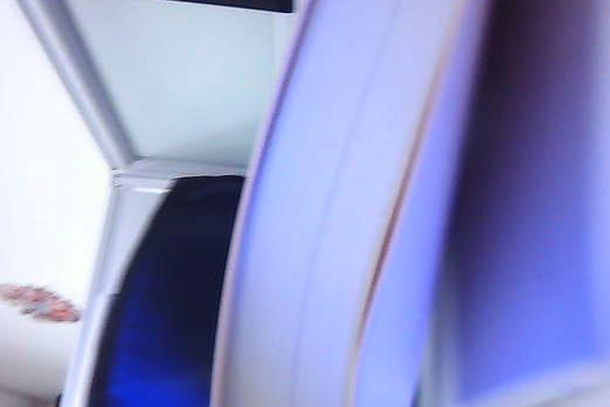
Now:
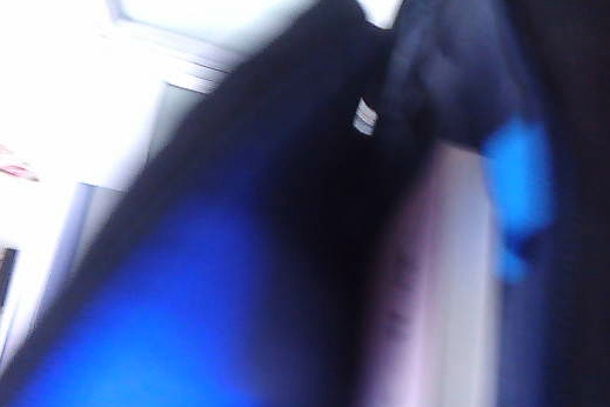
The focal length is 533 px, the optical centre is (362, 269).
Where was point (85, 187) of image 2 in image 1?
hidden
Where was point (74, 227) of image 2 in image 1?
hidden
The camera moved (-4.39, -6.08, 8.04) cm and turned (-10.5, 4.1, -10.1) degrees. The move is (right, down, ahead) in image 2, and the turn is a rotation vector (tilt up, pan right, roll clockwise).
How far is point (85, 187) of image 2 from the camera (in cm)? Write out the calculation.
Match in image 1: hidden, so can't triangulate
Depth ≈ 71.3 cm
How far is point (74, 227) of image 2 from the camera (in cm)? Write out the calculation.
Match in image 1: hidden, so can't triangulate
Depth ≈ 70.0 cm
